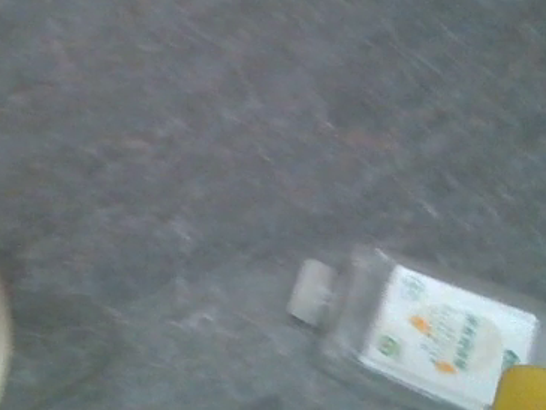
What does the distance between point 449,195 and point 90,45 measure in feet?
1.062

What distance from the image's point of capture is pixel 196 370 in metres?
0.410

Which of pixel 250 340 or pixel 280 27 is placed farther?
pixel 280 27

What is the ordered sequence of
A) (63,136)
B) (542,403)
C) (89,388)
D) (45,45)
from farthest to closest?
(45,45), (63,136), (89,388), (542,403)

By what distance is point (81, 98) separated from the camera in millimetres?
479

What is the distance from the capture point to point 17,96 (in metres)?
0.479

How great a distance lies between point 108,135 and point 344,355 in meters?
0.249

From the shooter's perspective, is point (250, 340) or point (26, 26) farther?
point (26, 26)

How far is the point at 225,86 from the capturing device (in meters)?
0.484

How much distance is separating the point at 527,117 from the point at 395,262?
0.187 m

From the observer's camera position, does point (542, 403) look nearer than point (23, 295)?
Yes

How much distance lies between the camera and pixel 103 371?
0.407m

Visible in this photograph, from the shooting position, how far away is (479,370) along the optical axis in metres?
0.364

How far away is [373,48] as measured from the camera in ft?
1.636

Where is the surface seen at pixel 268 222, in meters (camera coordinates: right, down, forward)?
(-0.004, 0.013, 0.446)

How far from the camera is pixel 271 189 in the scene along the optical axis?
1.492 ft

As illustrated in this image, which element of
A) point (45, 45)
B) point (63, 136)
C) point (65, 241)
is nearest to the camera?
point (65, 241)

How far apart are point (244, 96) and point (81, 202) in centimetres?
15.8

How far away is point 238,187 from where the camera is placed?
17.90 inches

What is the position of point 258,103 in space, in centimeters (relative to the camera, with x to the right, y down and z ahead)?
(-1.3, -8.3, 47.9)

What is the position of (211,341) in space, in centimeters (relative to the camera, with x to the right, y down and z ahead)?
(-4.4, 9.6, 41.6)

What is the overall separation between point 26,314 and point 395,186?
0.293 m

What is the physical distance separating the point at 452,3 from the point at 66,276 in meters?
0.393
